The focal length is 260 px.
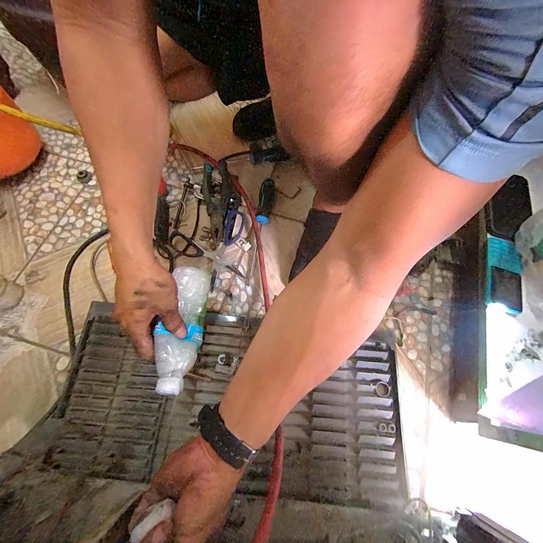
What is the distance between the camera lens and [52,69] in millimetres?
584

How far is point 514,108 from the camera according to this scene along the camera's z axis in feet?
0.44

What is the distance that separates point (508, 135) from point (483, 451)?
95.4 cm

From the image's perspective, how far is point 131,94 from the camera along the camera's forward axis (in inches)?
10.85

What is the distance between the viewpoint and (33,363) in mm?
449

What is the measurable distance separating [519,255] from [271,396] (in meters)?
0.46

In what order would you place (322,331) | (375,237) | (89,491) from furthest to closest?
(89,491), (322,331), (375,237)

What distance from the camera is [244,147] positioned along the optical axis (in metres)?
0.65

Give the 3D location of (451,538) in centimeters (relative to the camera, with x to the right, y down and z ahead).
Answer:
(21.0, 31.1, 30.4)

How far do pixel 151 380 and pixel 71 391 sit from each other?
0.404 feet

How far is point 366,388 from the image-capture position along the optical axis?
44.5 cm

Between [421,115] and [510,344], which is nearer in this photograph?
[421,115]

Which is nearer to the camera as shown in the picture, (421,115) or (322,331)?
(421,115)

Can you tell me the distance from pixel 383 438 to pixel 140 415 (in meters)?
0.38

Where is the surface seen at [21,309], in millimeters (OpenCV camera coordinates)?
(-462, 71, 483)

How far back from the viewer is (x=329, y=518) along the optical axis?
0.32 metres

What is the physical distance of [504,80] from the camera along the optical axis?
4.98 inches

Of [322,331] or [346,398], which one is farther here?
[346,398]

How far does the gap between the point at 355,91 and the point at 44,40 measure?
81.2cm

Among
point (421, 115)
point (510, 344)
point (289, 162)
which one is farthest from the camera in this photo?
point (289, 162)

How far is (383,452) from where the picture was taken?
1.341ft

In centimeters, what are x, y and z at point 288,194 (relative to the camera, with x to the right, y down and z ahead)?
(4.1, -17.9, 61.0)

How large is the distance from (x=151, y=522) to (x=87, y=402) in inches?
9.51
